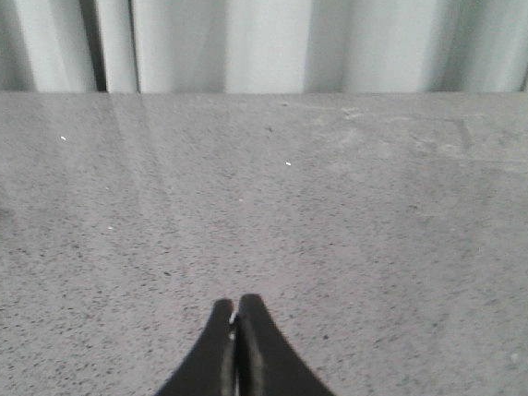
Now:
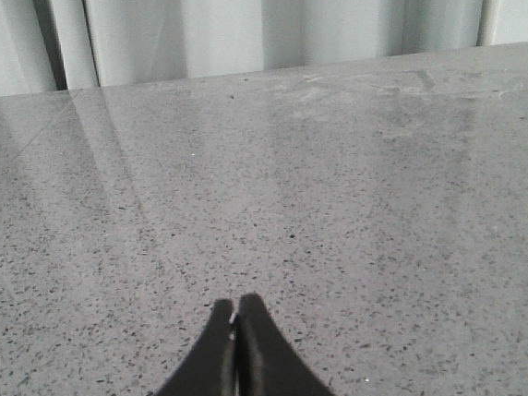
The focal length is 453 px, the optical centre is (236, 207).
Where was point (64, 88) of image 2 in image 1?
[104, 89]
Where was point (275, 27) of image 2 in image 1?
[320, 51]
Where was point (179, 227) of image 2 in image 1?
hidden
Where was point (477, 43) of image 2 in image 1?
[522, 86]
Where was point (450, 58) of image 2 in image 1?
[491, 106]
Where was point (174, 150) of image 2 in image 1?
[213, 199]
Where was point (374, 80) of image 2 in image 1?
[413, 127]
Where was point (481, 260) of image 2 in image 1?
out of view
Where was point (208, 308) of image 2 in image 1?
out of view
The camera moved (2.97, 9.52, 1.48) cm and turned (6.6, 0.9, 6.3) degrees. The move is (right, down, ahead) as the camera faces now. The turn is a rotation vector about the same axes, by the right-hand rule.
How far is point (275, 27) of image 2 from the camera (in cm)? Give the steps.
Same point in image 1: (320, 51)
Lens distortion: small
Without the rotation = (320, 51) rotated by (-6.6, -0.9, -6.3) degrees = (296, 100)
Shift in y = 100 - 27 = 73 px
Pixels from centre = 100 - 207 = -107 px
Depth = (focal length * move down - pixels from centre * move ahead) / shift = (453 * 9.52 - (-107) * 1.48) / 73 = (4312.56 - (-158.36)) / 73 = 4470.92 / 73 = 61.2 cm
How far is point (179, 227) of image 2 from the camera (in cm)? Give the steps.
Same point in image 1: hidden, so can't triangulate
Depth ~ 29.2 cm
